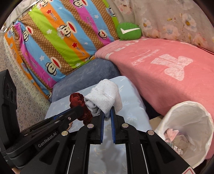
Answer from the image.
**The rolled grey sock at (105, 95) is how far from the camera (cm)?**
It's roughly 11.6 cm from the lens.

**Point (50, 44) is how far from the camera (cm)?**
It's roughly 64.5 cm from the lens.

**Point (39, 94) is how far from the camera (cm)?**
It's roughly 73.2 cm from the lens.

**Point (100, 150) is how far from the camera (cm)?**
It's roughly 22.5 cm from the lens.

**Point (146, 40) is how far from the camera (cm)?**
It's roughly 75.7 cm from the lens.

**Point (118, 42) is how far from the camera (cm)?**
It's roughly 96.9 cm from the lens.

